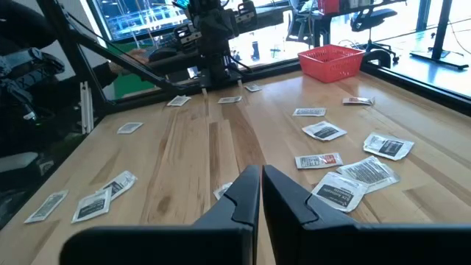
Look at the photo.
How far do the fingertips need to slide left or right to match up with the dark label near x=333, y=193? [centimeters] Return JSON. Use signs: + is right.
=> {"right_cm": 9.9}
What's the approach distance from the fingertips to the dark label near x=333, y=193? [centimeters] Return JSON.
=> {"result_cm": 14.4}
